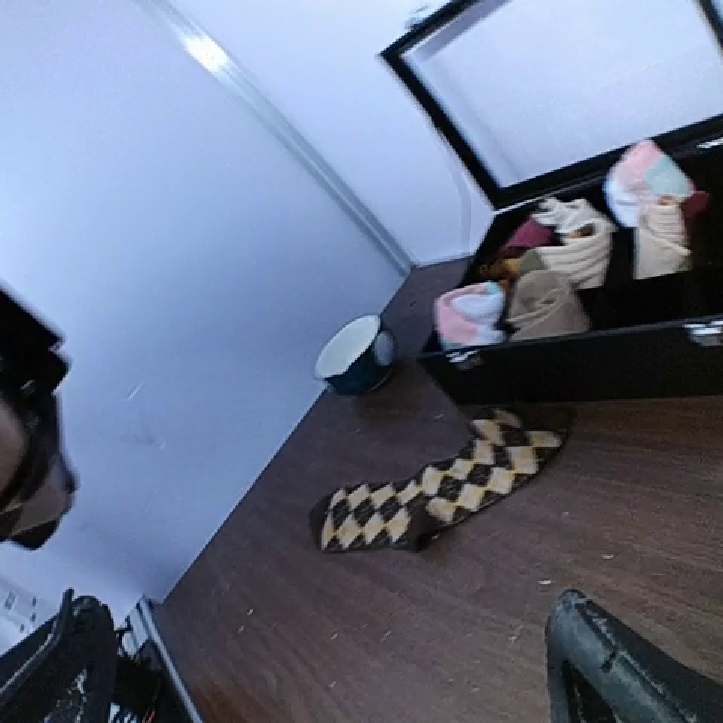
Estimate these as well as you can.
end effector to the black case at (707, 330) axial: 184 millimetres.
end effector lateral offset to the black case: Right 244 millimetres.
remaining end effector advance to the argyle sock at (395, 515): 301 millimetres.
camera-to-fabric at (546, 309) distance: 388 millimetres.
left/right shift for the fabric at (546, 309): Right 180 millimetres.
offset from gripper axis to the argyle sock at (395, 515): Right 67 millimetres, then down 234 millimetres.
